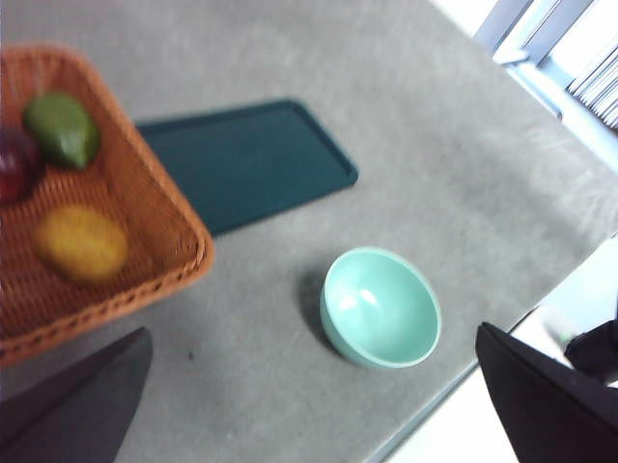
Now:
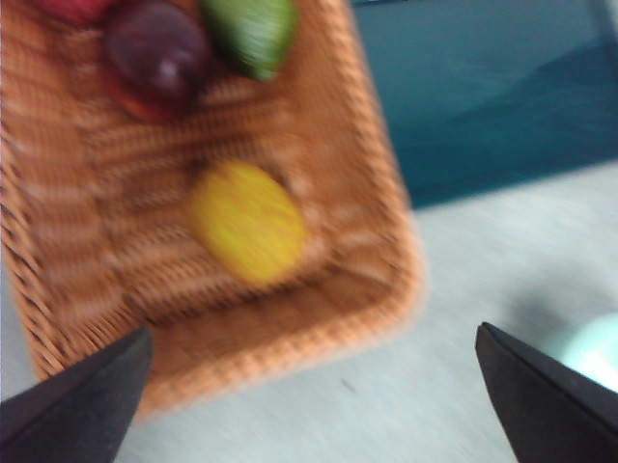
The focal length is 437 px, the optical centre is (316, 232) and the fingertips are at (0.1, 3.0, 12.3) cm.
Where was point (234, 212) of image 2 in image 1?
[70, 228]
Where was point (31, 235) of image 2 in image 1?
out of view
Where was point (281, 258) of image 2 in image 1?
[111, 256]
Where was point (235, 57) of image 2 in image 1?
[58, 155]
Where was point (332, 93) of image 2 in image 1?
[129, 163]
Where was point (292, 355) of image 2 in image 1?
[128, 305]
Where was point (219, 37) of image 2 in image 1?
[45, 145]
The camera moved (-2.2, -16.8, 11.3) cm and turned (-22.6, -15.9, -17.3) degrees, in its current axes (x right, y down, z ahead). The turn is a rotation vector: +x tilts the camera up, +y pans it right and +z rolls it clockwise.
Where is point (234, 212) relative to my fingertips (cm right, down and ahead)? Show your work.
Same point in image 1: (70, 228)
Lens distortion: small
Without the rotation = (70, 228) rotated by (22.6, 15.9, 17.3) degrees = (231, -1)
Shift in y = -1 − 212 = -213 px
Pixels from centre = -1 − 232 = -233 px
Depth = (focal length × move down − pixels from centre × move ahead) ÷ shift = (437 × (-16.8) − (-233) × 11.3) ÷ (-213) = (-7341.6 − (-2632.9)) ÷ (-213) = -4708.7 ÷ (-213) = 22.1 cm
Right of the camera = (x − centre x) × depth ÷ focal length = (234 − 316) × 22.1 ÷ 437 = -4.1 cm
Down from the camera = (y − centre y) × depth ÷ focal length = (212 − 232) × 22.1 ÷ 437 = -1.0 cm
From the fingertips = (right, down, depth) − fingertips = (-4.1, -1.0, 22.1) − (0.1, 3.0, 12.3) = (-4.2, -4.0, 9.8) cm
Between the fingers? no
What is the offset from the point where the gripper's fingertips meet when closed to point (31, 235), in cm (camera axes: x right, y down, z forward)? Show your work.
Same point in image 1: out of view, so can't triangulate
Depth ≈ 20.5 cm
Right of the camera ≈ -13.2 cm
Down from the camera ≈ 0.2 cm
From the fingertips = (right, down, depth) − fingertips = (-13.2, 0.2, 20.5) − (0.1, 3.0, 12.3) = (-13.3, -2.8, 8.2) cm
Between the fingers? no
